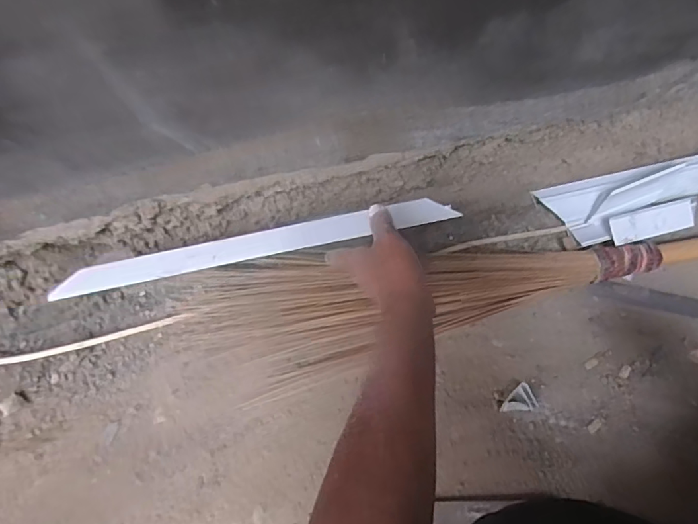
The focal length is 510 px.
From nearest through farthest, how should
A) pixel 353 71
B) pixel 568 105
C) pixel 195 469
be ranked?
pixel 353 71
pixel 568 105
pixel 195 469

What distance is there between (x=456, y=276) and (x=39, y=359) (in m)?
0.567

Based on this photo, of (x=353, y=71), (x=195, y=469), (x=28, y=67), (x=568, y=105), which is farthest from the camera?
(x=195, y=469)

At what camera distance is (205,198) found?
615 mm

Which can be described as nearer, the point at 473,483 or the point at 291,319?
the point at 473,483

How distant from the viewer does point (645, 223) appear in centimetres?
67.0

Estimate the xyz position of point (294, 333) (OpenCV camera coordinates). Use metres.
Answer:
(-0.068, 0.098, 0.719)

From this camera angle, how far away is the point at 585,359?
0.666 meters

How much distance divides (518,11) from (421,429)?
0.383 meters

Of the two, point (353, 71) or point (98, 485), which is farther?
point (98, 485)

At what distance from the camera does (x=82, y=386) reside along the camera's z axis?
74.9cm

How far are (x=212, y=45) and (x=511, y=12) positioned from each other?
26.1 cm

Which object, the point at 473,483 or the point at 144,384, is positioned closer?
the point at 473,483

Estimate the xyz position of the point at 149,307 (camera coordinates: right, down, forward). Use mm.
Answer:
(-270, 63, 773)

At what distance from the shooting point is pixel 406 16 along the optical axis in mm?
434

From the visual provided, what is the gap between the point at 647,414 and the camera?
2.052ft

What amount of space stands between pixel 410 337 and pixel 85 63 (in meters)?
0.332

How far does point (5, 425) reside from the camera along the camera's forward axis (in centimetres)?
73.6

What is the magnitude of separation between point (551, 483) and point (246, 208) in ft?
1.702

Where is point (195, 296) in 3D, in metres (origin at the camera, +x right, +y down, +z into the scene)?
(-0.206, 0.048, 0.761)

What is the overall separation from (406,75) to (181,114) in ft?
0.690

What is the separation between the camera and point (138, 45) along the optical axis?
42.0 cm

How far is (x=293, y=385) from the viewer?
2.331ft
